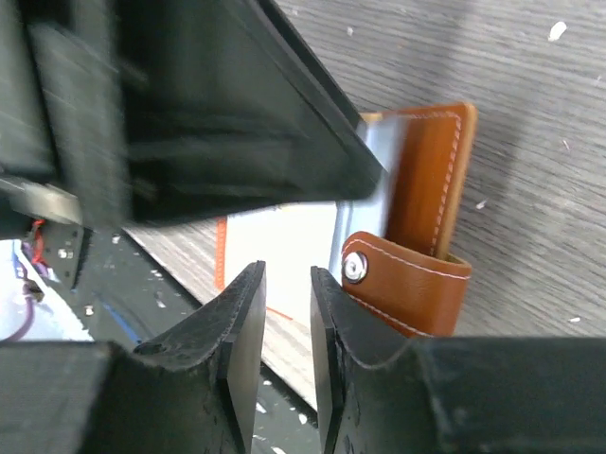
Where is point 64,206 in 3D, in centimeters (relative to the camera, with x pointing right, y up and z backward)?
(-5.5, 0.5, -9.3)

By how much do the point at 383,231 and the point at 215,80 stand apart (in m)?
0.069

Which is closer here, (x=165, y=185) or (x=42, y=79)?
(x=42, y=79)

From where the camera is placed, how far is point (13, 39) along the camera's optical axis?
0.073 meters

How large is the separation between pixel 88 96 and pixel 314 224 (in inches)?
4.67

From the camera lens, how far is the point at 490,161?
152mm

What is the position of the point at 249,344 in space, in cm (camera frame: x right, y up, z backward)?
(-1.4, -3.1, -10.7)

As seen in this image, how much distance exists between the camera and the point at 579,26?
5.28 inches

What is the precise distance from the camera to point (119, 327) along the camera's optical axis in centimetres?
31.3

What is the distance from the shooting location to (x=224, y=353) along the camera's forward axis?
0.074 meters

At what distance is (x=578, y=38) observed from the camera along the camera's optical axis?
0.135 meters

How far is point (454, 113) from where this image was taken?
11.2 centimetres

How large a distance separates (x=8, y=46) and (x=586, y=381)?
0.098 metres

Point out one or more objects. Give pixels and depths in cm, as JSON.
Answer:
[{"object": "white card", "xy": [286, 241], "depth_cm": 19.7}]

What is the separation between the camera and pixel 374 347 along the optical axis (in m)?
0.076

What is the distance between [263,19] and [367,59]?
10.0 cm

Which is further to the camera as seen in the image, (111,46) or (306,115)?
(306,115)

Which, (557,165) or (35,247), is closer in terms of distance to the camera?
(557,165)
